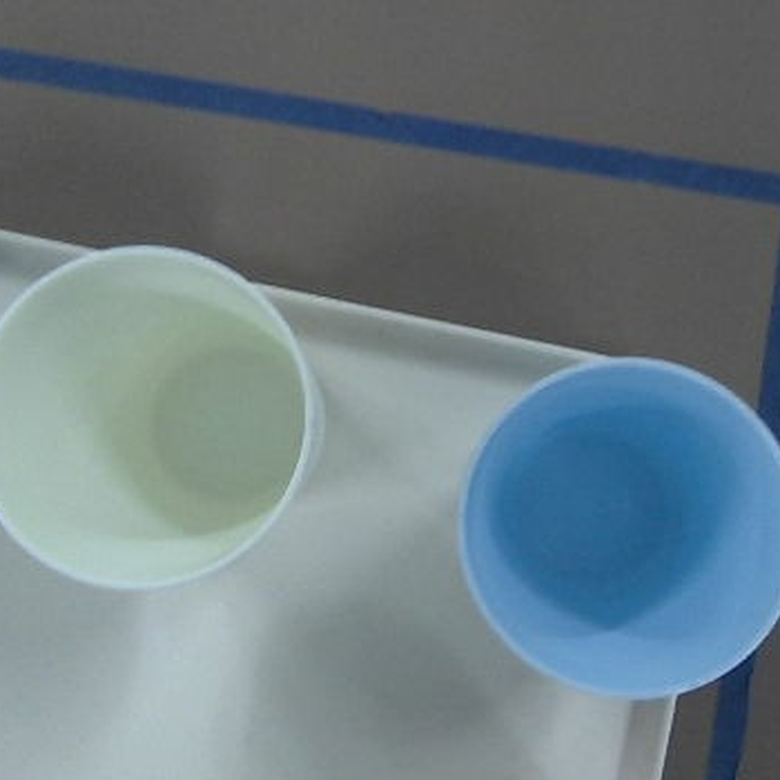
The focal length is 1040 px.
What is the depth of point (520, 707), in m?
0.308
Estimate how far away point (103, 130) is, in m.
0.320
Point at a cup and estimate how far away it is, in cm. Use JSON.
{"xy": [629, 513], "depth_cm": 30.9}
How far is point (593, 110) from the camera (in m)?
0.323
